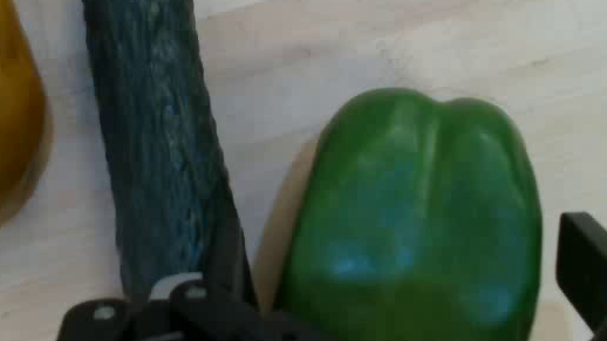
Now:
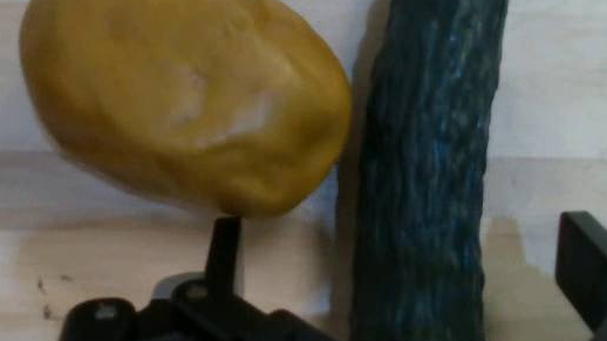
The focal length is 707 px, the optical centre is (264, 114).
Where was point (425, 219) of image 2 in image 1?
[133, 67]
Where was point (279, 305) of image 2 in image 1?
[62, 190]
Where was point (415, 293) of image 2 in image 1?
[137, 129]
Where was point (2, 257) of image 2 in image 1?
out of view
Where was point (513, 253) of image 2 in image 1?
[254, 87]
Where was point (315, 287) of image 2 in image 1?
[90, 166]
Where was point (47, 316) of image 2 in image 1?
out of view
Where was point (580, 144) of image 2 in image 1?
out of view
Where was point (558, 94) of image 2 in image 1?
out of view
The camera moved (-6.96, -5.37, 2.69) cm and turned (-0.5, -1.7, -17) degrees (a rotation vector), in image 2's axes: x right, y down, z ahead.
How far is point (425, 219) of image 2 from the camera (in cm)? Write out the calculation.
Match in image 1: (133, 67)
Lens distortion: small
Without the rotation = (133, 67) rotated by (0.5, 1.7, 17) degrees = (174, 28)
Disparity in x = 174 - 425 = -251 px
Pixels from centre = 174 - 264 = -90 px
Depth = (focal length × move right - pixels from centre × move ahead) / disparity = (707 × (-6.96) - (-90) × 2.69) / (-251) = (-4920.72 - (-242.1)) / (-251) = -4678.62 / (-251) = 18.6 cm
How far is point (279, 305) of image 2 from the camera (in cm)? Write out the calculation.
Match in image 1: (62, 190)
Lens distortion: small
Without the rotation = (62, 190) rotated by (0.5, 1.7, 17) degrees = (72, 125)
Disparity in x = 72 - 279 = -207 px
Pixels from centre = 72 - 264 = -192 px
Depth = (focal length × move right - pixels from centre × move ahead) / disparity = (707 × (-6.96) - (-192) × 2.69) / (-207) = (-4920.72 - (-516.48)) / (-207) = -4404.24 / (-207) = 21.3 cm
